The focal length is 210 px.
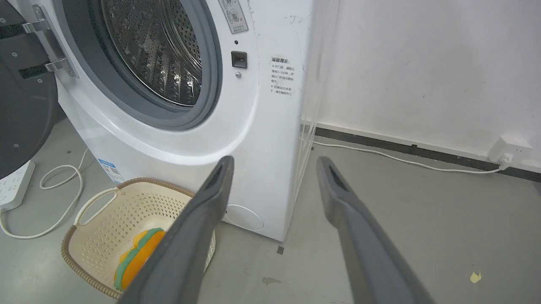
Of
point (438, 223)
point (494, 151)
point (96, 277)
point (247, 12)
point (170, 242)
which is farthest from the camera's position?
point (494, 151)

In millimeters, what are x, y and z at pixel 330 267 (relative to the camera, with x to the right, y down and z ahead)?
(155, 273, 554)

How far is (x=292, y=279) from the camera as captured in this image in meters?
0.533

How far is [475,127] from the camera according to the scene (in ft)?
2.241

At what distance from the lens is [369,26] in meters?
0.613

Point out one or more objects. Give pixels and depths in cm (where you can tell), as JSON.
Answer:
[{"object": "power strip", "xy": [12, 186]}, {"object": "white cable", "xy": [81, 185]}, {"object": "basket", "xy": [118, 207], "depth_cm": 54.8}, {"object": "wall socket", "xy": [509, 148], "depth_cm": 69.7}]

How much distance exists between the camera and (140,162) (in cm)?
54.3

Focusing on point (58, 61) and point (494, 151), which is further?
point (494, 151)

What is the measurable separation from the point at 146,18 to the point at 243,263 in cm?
62.4

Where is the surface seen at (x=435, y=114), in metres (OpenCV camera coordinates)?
(0.554, -0.174, 0.699)

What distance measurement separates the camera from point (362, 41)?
2.105 ft

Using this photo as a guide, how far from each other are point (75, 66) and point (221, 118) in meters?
0.358

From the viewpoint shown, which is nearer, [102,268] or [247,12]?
[247,12]

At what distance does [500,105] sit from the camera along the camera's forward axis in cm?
62.4

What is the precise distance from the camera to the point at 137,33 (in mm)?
451

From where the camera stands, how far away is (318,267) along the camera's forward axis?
55.4 centimetres

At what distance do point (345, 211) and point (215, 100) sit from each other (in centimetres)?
33.6

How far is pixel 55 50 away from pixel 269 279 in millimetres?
707
